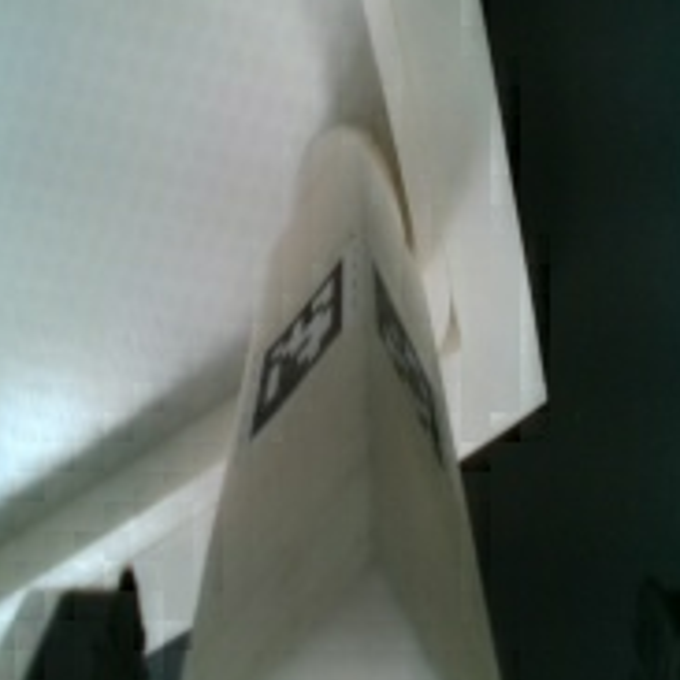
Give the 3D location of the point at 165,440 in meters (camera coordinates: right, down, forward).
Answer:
(-0.060, 0.019, 0.203)

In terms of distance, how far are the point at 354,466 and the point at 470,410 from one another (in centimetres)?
10.9

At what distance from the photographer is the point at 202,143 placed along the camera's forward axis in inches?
7.10

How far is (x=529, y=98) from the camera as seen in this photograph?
0.180 metres

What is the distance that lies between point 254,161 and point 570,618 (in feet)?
0.500

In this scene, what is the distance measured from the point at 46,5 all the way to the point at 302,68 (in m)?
0.074

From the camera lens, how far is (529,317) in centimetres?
16.8

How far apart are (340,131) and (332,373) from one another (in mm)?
95

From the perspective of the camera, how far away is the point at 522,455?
0.683ft

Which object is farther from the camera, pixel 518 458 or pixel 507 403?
pixel 518 458

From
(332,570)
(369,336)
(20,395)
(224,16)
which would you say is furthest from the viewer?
(20,395)

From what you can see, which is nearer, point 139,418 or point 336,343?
point 336,343

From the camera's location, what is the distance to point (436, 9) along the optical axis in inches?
5.82

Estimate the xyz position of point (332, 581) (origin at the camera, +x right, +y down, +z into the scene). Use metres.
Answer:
(-0.001, 0.014, 0.063)

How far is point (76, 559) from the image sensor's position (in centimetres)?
19.9

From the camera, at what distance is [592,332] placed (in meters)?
0.198

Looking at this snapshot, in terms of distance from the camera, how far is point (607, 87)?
18.0cm

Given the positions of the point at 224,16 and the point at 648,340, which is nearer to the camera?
the point at 224,16

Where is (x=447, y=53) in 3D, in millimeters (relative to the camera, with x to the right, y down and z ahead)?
(28, -42, 150)

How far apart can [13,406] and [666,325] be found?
221 millimetres

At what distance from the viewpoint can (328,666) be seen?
6.2 centimetres

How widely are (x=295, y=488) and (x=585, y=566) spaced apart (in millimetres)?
175

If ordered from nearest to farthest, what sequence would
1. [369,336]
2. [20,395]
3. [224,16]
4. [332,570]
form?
[332,570], [369,336], [224,16], [20,395]
